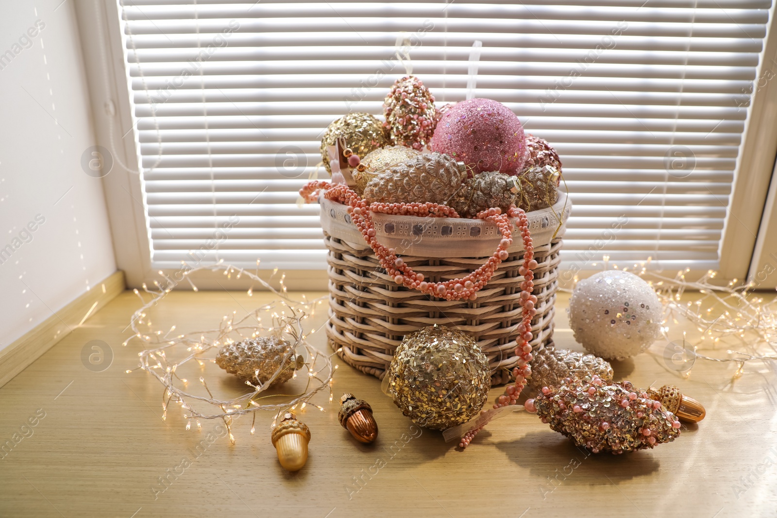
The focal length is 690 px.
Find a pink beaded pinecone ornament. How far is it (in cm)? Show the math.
Position in the image: (604, 415)
Endpoints: (527, 401), (679, 430)
Size in the image = √((679 - 527)² + (430 - 401)²) = 155 px
True size ≈ 10.6 cm
Depth = focal length × true size / size in the image = 690 × 10.6 / 155 = 47.2 cm
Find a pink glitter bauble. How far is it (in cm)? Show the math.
Position in the image: (481, 137)
Endpoints: (439, 122), (525, 151)
Size in the image = √((525 - 439)² + (151 - 122)²) = 91 px
True size ≈ 7.3 cm
Depth = focal length × true size / size in the image = 690 × 7.3 / 91 = 55.4 cm
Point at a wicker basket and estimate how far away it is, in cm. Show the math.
Position in the image: (412, 310)
Endpoints: (330, 291), (556, 279)
Size in the image = √((556 - 330)² + (291 - 279)²) = 226 px
True size ≈ 18.0 cm
Depth = focal length × true size / size in the image = 690 × 18.0 / 226 = 55.0 cm
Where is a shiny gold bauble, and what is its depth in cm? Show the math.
Position in the image: (439, 377)
Endpoints: (399, 345), (480, 411)
Size in the image = √((480 - 399)² + (411 - 345)²) = 104 px
True size ≈ 7.3 cm
Depth = focal length × true size / size in the image = 690 × 7.3 / 104 = 48.4 cm
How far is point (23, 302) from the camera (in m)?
0.605
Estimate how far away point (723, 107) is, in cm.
72.9
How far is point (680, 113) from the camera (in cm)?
72.9
